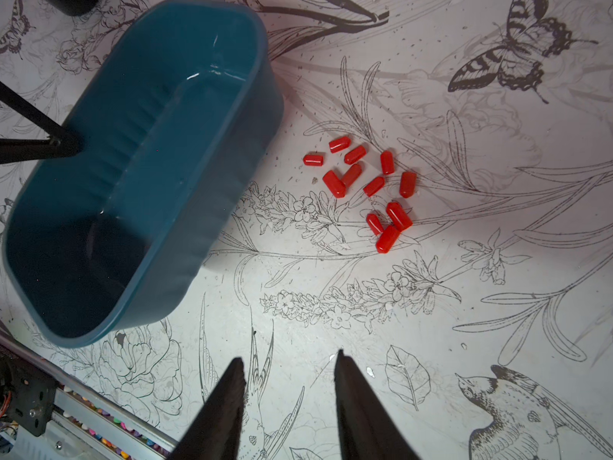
To point directly at the box at <152, 159>, which way does the arm need to shift in the wrist camera view, upward or downward?
Answer:
up
Estimate the left/right move needed to align the gripper with the box at <152, 159>.
Answer:
left: 143 mm
Give me the side offset to the metal rail at <61, 398>, measured from the fingertips.
Answer:
left: 300 mm
